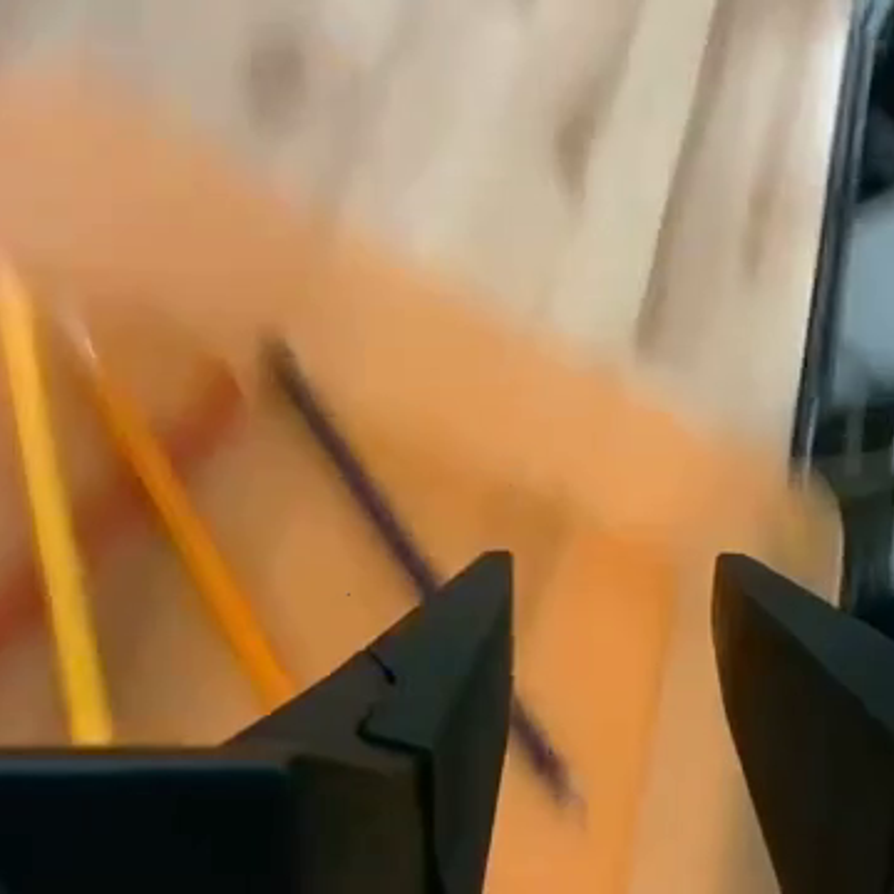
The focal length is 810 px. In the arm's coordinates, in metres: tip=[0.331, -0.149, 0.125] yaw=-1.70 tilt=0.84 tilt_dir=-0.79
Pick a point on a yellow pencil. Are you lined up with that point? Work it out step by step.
Yellow pencil: at (50, 535)
Where the gripper would land if lowered vertically: (310, 639)
Error right in the picture ≈ -0.064 m
Error up in the picture ≈ 0.022 m
Picture right, in the arm's axes = (cos(yaw), sin(yaw)) = (cos(-1.70), sin(-1.70)) = (-0.129, -0.992)
Picture up, in the arm's axes = (-sin(yaw), cos(yaw)) = (0.992, -0.129)
Move = error right × picture right + error up × picture up = -0.064 × (-0.129, -0.992) + 0.022 × (0.992, -0.129) = (0.030, 0.061) m
Goal = tip + move = (0.331, -0.149) + (0.030, 0.061) = (0.361, -0.088) m
Length of the move = √(0.030² + 0.061²) = 0.068 m
Lined up (within 0.02 m)? 0.068 ≥ 0.02, so no
